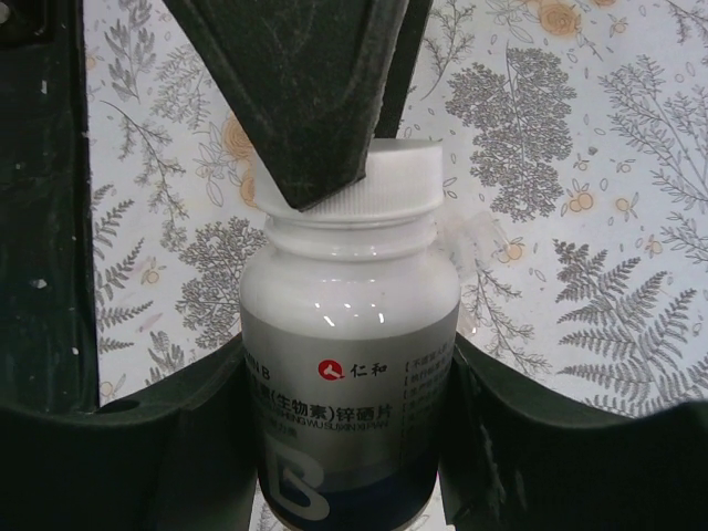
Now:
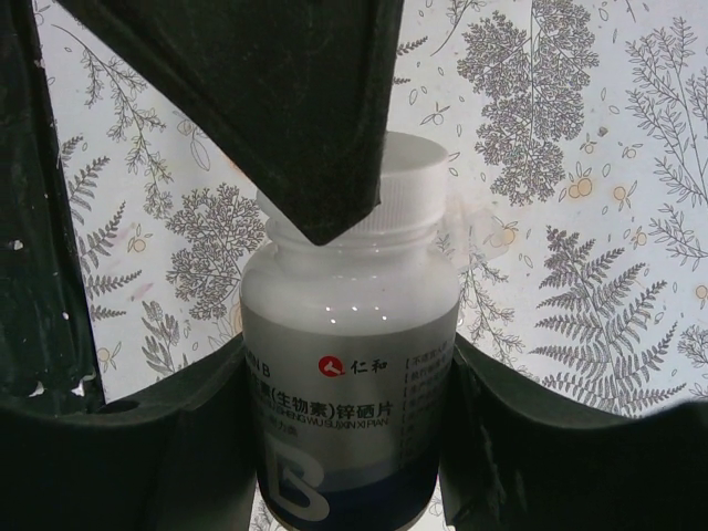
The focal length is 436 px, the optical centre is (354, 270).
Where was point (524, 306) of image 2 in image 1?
[544, 322]
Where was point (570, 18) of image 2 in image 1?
[542, 62]
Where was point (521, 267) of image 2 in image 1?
[533, 281]
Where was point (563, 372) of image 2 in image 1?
[601, 394]
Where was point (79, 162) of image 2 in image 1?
[106, 205]
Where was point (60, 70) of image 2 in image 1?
[101, 133]
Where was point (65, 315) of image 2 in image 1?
[75, 351]
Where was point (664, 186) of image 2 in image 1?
[667, 195]
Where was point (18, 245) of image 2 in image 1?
[42, 283]
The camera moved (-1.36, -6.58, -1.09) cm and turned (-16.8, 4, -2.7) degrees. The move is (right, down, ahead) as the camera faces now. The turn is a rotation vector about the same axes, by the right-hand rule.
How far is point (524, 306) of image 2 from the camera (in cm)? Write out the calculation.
In image 1: (544, 322)
Lens distortion: small
Without the rotation = (544, 322) rotated by (16.8, -4, 2.7) degrees = (510, 202)
Parallax in y = 202 - 306 = -104 px
Pixels from centre = 202 - 270 = -68 px
Depth = (focal length * move down - pixels from centre * move ahead) / parallax = (436 * (-6.58) - (-68) * (-1.09)) / (-104) = (-2868.88 - 74.12) / (-104) = -2943 / (-104) = 28.3 cm
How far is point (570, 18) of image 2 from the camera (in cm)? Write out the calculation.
In image 1: (542, 62)
Lens distortion: small
Without the rotation = (542, 62) rotated by (16.8, -4, 2.7) degrees = (556, -105)
Parallax in y = -105 - 18 = -123 px
Pixels from centre = -105 - 270 = -375 px
Depth = (focal length * move down - pixels from centre * move ahead) / parallax = (436 * (-6.58) - (-375) * (-1.09)) / (-123) = (-2868.88 - 408.75) / (-123) = -3277.63 / (-123) = 26.6 cm
